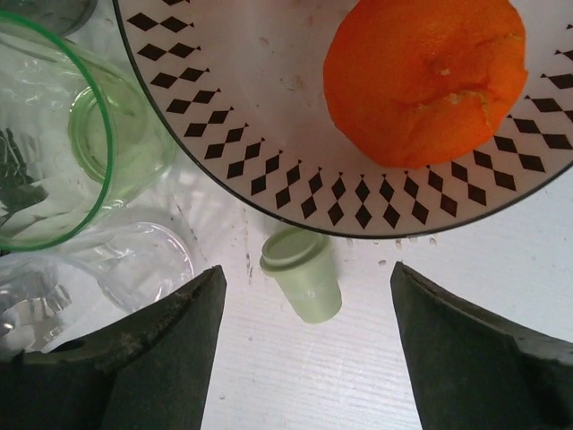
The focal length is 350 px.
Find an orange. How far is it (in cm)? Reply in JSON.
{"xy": [426, 75], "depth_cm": 12.8}
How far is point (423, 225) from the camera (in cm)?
16.3
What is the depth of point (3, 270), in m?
0.198
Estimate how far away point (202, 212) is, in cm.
18.4
